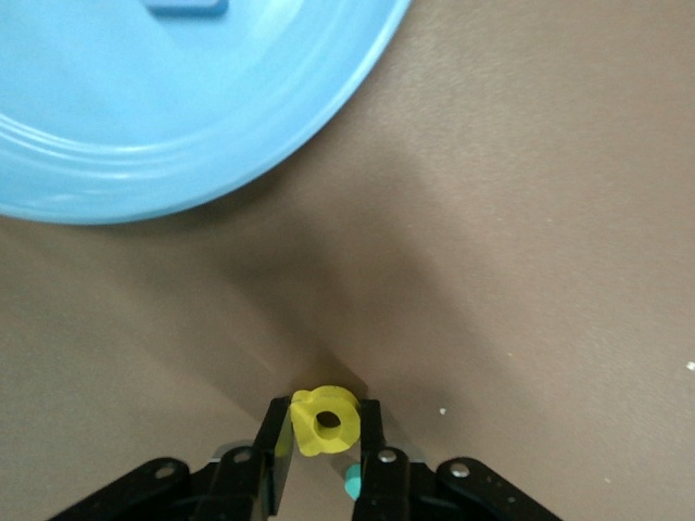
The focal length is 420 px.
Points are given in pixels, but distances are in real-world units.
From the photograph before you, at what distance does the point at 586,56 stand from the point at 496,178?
4.4 cm

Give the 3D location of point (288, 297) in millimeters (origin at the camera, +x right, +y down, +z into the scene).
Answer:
(-22, 12, 150)

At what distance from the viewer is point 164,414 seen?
163 millimetres

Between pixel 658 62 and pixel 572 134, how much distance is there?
0.031 meters

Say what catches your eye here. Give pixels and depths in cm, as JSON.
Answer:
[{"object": "blue plate", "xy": [163, 142], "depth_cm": 12.9}]

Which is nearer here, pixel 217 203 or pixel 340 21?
pixel 340 21

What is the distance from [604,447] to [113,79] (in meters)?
0.217

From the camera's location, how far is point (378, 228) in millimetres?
143

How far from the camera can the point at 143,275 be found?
0.488 feet

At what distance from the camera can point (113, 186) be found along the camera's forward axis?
0.123 metres

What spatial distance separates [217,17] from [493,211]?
10.4 cm

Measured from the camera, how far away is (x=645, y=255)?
144 millimetres

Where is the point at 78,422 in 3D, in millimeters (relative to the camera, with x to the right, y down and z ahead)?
(-108, 62, 165)

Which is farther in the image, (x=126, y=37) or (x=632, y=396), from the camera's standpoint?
(x=632, y=396)

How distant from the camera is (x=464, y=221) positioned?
0.466ft

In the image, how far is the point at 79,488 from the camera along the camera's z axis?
0.173m

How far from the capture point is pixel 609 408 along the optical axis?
15.9 cm
